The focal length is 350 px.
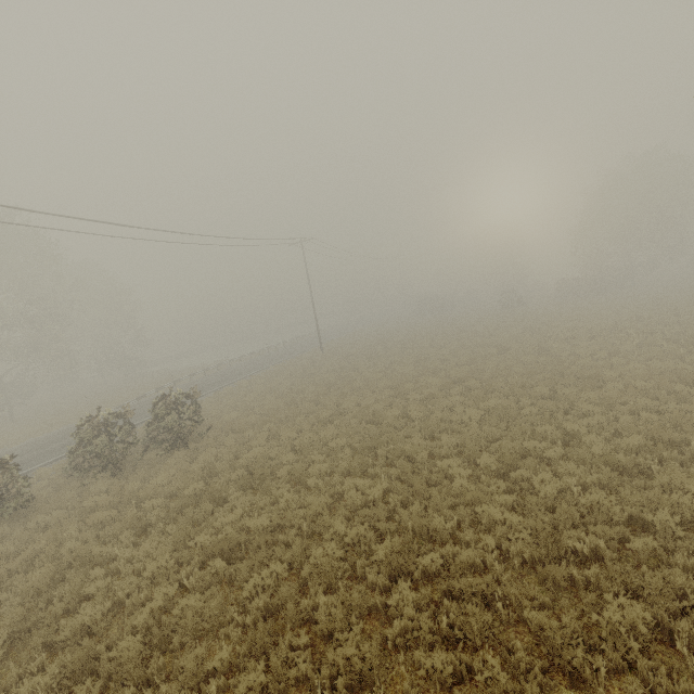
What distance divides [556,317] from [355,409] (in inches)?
944

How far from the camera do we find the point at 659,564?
570 cm

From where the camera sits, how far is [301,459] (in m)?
12.5

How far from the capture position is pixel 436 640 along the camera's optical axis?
548 centimetres

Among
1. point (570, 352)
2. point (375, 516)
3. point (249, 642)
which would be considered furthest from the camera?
point (570, 352)

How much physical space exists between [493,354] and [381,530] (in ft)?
55.6

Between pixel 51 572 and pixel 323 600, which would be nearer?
pixel 323 600

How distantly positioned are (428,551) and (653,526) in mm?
4328

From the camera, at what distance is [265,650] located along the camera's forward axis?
18.8ft

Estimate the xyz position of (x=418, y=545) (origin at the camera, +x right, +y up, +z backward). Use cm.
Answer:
(157, -439, -765)

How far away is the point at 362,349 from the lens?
35.0m

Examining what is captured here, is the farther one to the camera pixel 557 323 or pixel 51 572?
pixel 557 323

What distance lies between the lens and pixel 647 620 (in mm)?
4797

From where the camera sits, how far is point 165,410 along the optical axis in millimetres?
15805

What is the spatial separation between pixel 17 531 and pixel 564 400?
18.7 m

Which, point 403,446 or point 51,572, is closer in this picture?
point 51,572

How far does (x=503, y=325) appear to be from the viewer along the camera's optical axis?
103ft

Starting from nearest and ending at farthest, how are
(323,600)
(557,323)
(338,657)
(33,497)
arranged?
(338,657) < (323,600) < (33,497) < (557,323)
